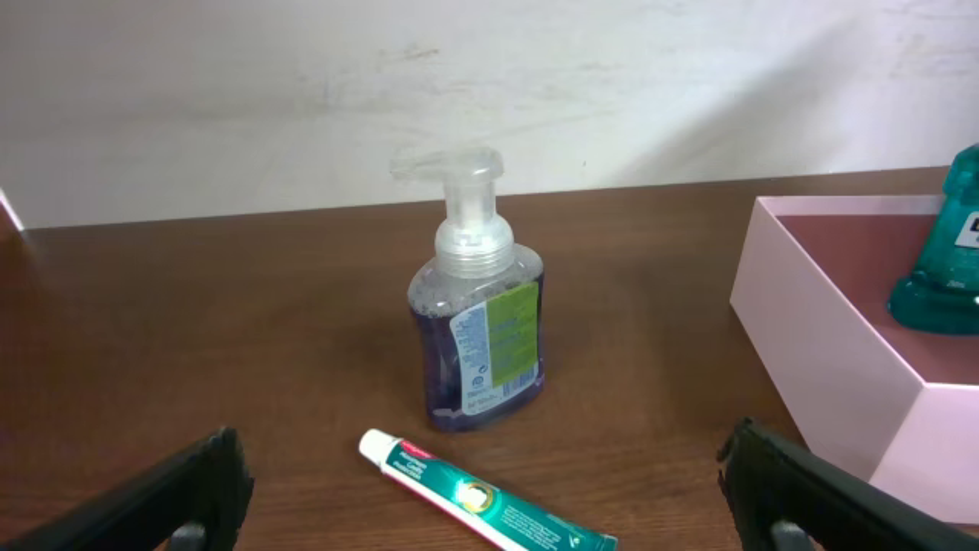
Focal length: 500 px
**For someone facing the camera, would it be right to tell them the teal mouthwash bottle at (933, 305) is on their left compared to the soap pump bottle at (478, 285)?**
Yes.

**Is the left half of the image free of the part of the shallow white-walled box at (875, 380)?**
Yes.

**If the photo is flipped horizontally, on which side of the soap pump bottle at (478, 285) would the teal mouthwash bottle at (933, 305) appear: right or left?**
Left.

